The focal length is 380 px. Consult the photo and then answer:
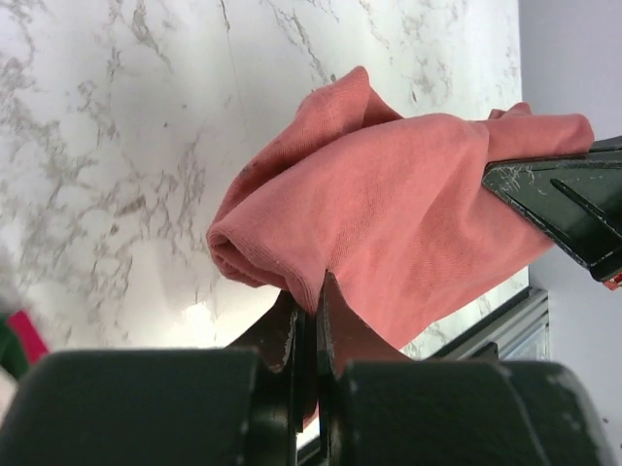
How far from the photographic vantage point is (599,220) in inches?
8.12

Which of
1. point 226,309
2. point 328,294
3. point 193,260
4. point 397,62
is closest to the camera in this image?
point 328,294

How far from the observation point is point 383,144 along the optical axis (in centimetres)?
14.3

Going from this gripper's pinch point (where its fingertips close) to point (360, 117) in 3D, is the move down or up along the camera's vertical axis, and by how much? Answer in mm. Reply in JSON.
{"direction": "up", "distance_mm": 64}

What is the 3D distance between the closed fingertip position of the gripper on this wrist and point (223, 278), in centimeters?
21.8

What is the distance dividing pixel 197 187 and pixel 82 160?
0.087m

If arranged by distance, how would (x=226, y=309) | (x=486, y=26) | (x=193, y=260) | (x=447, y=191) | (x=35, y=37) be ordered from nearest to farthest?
(x=447, y=191), (x=35, y=37), (x=193, y=260), (x=226, y=309), (x=486, y=26)

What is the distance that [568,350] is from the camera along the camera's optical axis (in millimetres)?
762

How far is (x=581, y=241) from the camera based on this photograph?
0.706 feet

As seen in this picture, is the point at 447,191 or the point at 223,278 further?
the point at 223,278

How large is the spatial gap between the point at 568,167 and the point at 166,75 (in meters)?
0.288

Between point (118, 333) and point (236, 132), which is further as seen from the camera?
point (236, 132)

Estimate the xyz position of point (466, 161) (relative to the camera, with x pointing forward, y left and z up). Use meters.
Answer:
(0.175, -0.069, 0.034)

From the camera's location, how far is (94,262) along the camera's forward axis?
28.6 centimetres

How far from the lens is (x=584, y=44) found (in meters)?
0.601

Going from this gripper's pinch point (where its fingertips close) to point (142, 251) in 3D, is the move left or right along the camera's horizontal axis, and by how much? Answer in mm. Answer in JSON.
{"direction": "left", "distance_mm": 138}

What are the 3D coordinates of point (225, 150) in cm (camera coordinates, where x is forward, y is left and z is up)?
(33.8, 8.1, 7.4)

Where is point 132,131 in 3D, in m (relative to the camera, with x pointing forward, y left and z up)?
(0.292, 0.142, 0.080)

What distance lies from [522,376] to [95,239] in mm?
312

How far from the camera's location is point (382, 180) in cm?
14.1

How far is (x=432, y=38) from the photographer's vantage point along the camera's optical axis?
48.7cm

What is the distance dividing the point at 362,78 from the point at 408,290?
0.106 meters

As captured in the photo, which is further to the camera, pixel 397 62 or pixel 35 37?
pixel 397 62

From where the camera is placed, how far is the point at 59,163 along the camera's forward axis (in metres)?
0.267

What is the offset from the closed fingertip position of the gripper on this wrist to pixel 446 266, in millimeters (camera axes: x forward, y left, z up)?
(52, -70, 2)

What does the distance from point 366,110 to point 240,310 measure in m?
0.258

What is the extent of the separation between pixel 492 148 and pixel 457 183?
0.148ft
